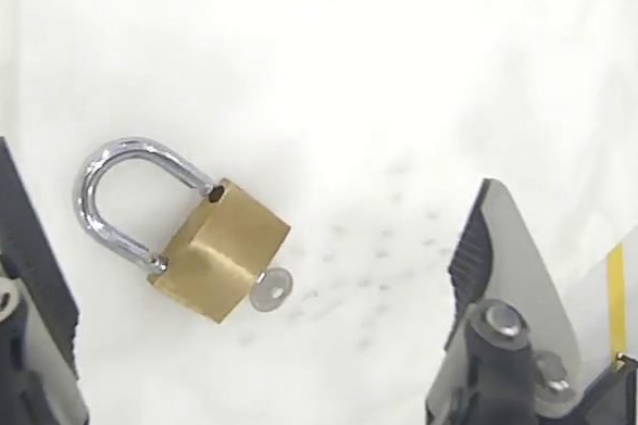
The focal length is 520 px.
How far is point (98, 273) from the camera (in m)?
0.180
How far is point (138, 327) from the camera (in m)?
0.192
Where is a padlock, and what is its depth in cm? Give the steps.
Location: (219, 255)
Endpoints: (150, 283), (218, 181)
Span in pixels = √((218 − 150)² + (283 − 181)²) = 123 px
Actual span ≈ 4.2 cm
Distance = focal length × actual span ÷ span in pixels = 520 × 4.2 ÷ 123 = 17.8 cm
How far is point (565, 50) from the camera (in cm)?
28.8
